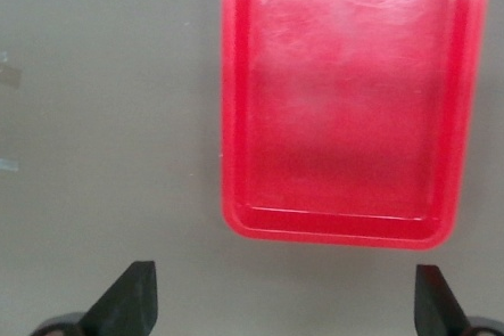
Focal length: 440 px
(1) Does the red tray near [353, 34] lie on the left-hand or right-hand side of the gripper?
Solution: right
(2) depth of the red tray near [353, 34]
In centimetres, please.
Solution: The depth is 47.8 cm.
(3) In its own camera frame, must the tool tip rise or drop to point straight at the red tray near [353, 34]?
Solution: Head up to aim at the red tray near [353, 34].
